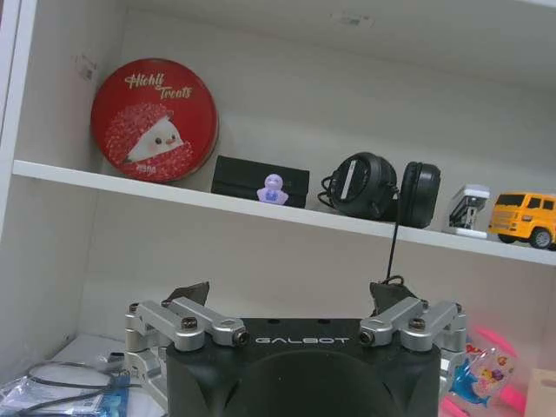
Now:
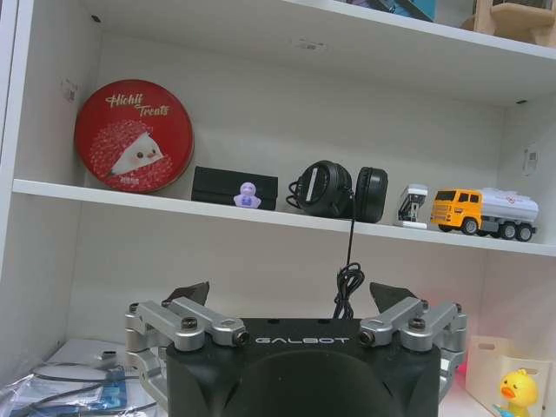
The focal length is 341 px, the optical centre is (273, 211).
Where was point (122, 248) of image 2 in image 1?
[137, 242]
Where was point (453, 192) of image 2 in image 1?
[522, 196]
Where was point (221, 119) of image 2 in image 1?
[249, 105]
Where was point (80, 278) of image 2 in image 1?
[93, 271]
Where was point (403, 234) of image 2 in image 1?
[456, 244]
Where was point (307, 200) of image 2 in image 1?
[342, 198]
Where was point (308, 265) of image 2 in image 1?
[340, 272]
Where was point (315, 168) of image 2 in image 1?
[354, 161]
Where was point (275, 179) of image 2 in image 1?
[306, 173]
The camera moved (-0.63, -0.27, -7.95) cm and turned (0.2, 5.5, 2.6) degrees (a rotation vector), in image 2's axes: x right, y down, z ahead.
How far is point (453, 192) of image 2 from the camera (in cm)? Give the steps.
Match in image 1: (522, 196)
Lens distortion: small
Corrected for the turn = (522, 196) rotated by (-0.2, -5.5, -2.6) degrees = (474, 188)
Parallax in x = 474 - 453 = 21 px
Pixels from centre = 474 - 273 = 201 px
Depth = (focal length * move right - pixels from centre * move ahead) / parallax = (341 * (-0.63) - 201 * (-7.95)) / 21 = (-214.83 - (-1597.95)) / 21 = 1383.12 / 21 = 65.9 cm
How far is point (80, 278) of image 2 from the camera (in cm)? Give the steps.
Match in image 1: (93, 271)
Lens distortion: small
Corrected for the turn = (93, 271) rotated by (-0.2, -5.5, -2.6) degrees = (52, 285)
Parallax in x = 52 - 80 = -28 px
Pixels from centre = 52 - 273 = -221 px
Depth = (focal length * move right - pixels from centre * move ahead) / parallax = (341 * (-0.63) - (-221) * (-7.95)) / (-28) = (-214.83 - 1756.95) / (-28) = -1971.78 / (-28) = 70.4 cm
